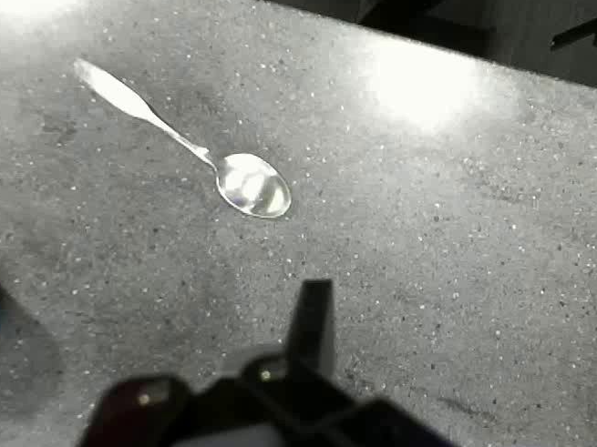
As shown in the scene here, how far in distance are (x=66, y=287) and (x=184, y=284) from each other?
0.259 feet

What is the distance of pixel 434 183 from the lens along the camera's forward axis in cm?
50.5

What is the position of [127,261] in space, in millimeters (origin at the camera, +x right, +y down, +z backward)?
(-119, 27, -493)

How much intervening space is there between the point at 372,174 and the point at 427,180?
0.144 feet

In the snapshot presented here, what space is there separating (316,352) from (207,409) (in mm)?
21

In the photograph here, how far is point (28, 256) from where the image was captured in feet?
1.601

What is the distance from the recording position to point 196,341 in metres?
0.505

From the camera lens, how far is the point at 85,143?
481 mm

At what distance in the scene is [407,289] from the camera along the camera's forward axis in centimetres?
51.5

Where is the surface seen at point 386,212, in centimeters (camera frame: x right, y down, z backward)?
(6.8, -0.8, -50.5)

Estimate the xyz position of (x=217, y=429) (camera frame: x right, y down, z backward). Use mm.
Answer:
(-13, 34, -114)

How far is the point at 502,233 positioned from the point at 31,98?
0.353m

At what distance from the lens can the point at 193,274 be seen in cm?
49.8

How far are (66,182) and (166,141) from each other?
0.072 meters

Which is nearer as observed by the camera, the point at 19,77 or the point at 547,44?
the point at 19,77

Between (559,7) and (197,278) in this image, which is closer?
(197,278)

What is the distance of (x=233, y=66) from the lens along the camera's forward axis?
48.3cm

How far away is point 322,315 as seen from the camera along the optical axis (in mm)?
132

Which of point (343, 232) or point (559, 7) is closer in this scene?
point (343, 232)

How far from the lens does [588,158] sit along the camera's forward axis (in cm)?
51.2
